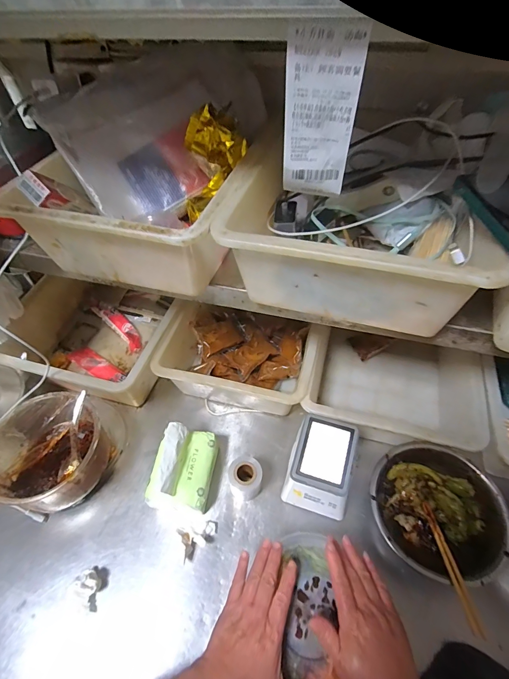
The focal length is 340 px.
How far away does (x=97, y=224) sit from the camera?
1.192 feet

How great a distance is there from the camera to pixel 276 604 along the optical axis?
0.396 meters

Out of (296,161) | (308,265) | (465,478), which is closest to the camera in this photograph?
(296,161)

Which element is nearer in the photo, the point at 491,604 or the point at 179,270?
the point at 179,270

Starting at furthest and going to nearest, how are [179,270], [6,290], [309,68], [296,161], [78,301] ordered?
[78,301] → [6,290] → [179,270] → [296,161] → [309,68]

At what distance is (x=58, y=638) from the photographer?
463 mm

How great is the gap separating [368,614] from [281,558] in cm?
11.5

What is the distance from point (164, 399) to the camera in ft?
2.257

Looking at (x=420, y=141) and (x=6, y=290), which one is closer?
(x=420, y=141)

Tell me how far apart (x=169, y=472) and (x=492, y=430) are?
0.481 meters

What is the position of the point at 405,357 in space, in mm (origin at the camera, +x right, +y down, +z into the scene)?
(314, 37, 718)

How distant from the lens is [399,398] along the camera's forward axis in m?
0.673

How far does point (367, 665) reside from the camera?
13.74 inches

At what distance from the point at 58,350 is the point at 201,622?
590 millimetres

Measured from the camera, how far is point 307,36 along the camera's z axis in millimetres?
234

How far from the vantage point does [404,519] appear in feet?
1.778

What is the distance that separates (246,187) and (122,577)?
56.7 centimetres

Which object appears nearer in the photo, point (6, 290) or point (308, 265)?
point (308, 265)

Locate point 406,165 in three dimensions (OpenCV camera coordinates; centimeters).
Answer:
(18.5, -21.1, 41.8)

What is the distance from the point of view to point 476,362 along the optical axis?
0.578 meters

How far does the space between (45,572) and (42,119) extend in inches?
25.14

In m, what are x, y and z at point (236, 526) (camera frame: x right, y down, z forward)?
(-0.029, 0.294, 0.541)

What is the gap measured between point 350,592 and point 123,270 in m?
0.478
